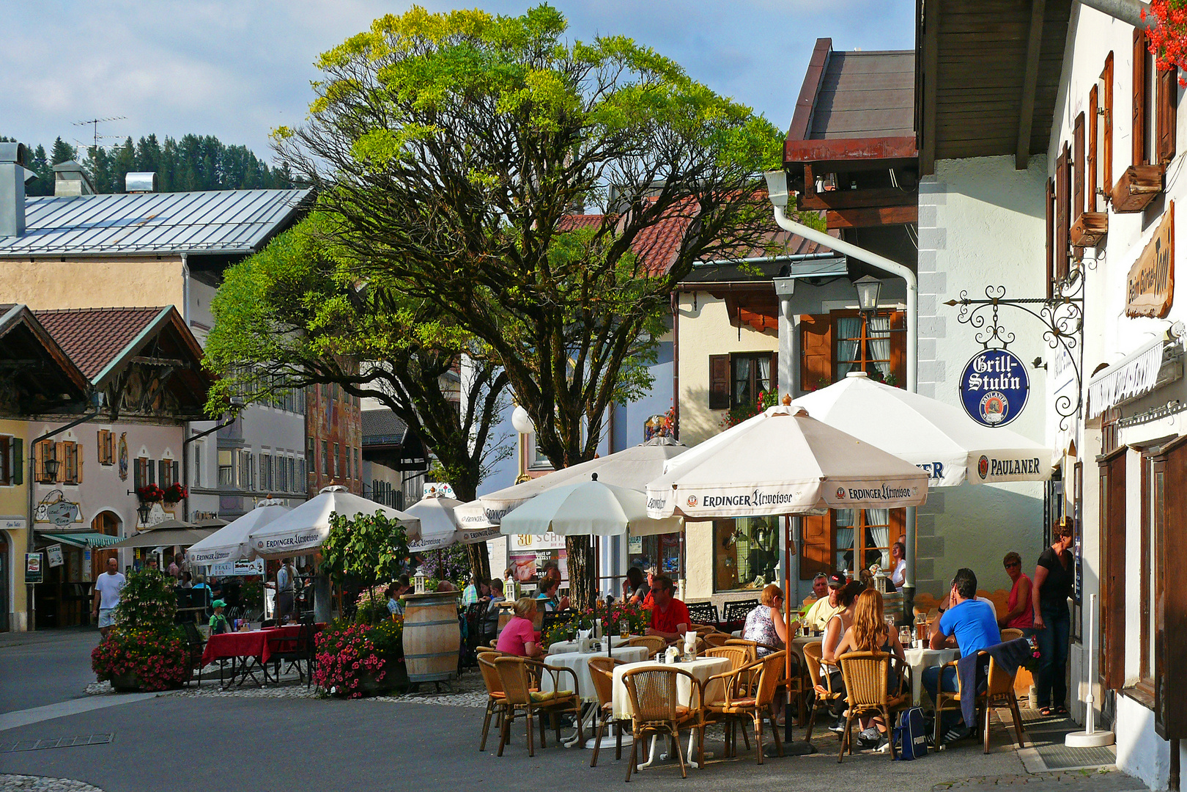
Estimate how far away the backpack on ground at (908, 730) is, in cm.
976.6
